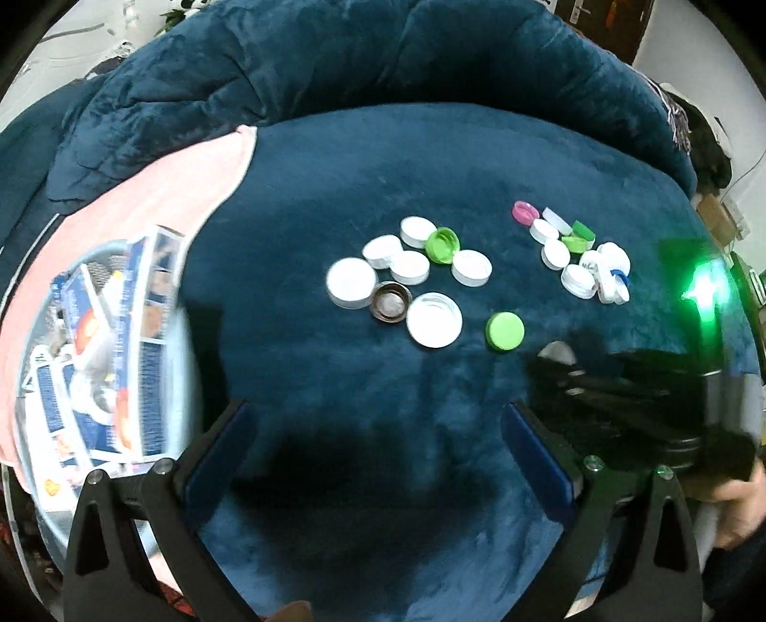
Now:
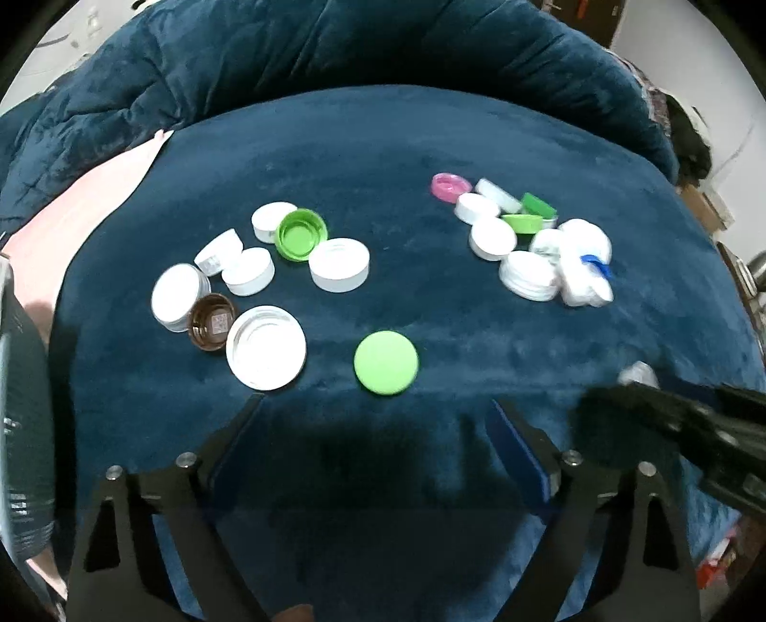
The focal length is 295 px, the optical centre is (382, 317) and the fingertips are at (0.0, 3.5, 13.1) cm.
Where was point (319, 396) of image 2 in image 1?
[462, 352]
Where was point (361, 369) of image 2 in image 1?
[493, 335]
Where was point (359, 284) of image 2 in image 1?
[485, 282]
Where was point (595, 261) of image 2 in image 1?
[619, 274]
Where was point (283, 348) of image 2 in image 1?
[445, 321]
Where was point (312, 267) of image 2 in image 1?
[456, 268]
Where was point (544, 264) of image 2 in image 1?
[588, 274]
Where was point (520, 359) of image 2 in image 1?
[576, 334]
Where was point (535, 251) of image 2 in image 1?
[582, 265]
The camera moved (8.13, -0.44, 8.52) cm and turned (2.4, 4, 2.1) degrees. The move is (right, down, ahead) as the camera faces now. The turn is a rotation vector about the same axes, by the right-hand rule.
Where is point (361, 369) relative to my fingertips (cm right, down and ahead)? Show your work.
Same point in image 1: (493, 335)
Lens distortion: too large to triangulate
Estimated depth ≈ 13.4 cm
Right of the camera = (x − centre x) × depth ÷ focal length = (361 − 382) × 13.4 ÷ 295 = -1.0 cm
Down from the camera = (y − centre y) × depth ÷ focal length = (369 − 317) × 13.4 ÷ 295 = 2.4 cm
From the fingertips = (right, down, depth) − fingertips = (-1.0, 2.4, 13.4) − (0.0, 3.5, 13.1) = (-1.0, -1.1, 0.3) cm
Between the fingers? maybe
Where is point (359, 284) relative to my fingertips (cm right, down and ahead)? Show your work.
Same point in image 1: (485, 282)
Lens distortion: small
Corrected for the turn = (485, 282) rotated by (-2.4, -4, -2.1) degrees = (461, 292)
Shift in x = 461 − 359 = 102 px
Pixels from centre = 461 − 382 = 79 px
Depth = (focal length × move right − pixels from centre × move ahead) ÷ shift = (295 × 8.13 − 79 × 8.52) ÷ 102 = (2398.35 − 673.08) ÷ 102 = 1725.27 ÷ 102 = 16.9 cm
Right of the camera = (x − centre x) × depth ÷ focal length = (359 − 382) × 16.9 ÷ 295 = -1.3 cm
Down from the camera = (y − centre y) × depth ÷ focal length = (284 − 317) × 16.9 ÷ 295 = -1.9 cm
From the fingertips = (right, down, depth) − fingertips = (-1.3, -1.9, 16.9) − (0.0, 3.5, 13.1) = (-1.3, -5.4, 3.8) cm
Between the fingers? no
